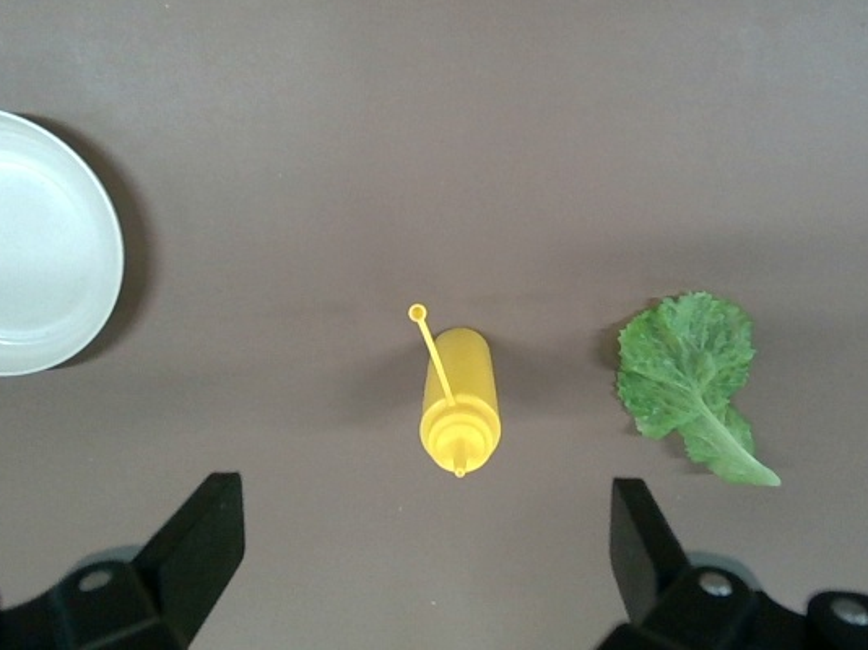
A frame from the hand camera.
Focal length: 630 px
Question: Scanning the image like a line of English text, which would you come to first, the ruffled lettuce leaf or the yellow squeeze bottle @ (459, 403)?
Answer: the yellow squeeze bottle

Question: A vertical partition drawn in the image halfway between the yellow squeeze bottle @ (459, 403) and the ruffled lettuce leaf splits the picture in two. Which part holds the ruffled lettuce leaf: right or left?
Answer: right

